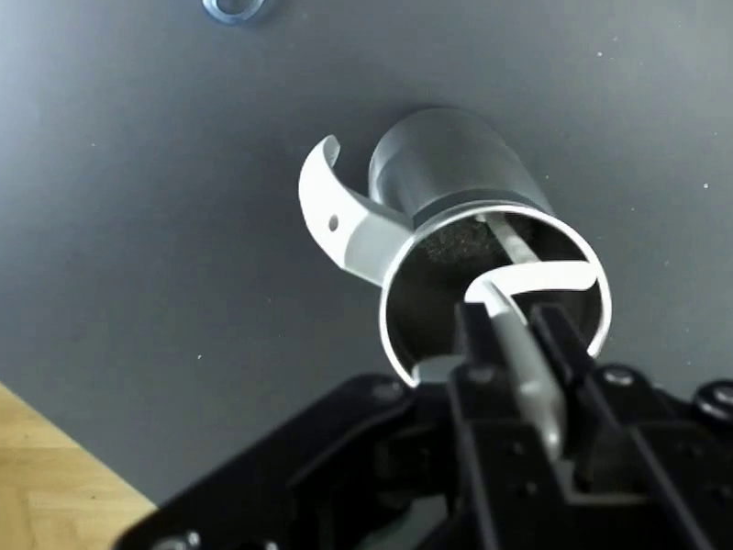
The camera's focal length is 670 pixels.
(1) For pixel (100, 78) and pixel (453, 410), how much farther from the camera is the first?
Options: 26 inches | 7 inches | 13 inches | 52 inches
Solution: 13 inches
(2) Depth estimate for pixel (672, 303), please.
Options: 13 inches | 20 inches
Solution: 20 inches
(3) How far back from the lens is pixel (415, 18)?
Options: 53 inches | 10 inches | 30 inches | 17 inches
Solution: 17 inches
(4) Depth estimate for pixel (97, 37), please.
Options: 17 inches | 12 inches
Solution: 17 inches
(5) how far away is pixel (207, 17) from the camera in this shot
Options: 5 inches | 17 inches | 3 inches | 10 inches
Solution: 17 inches
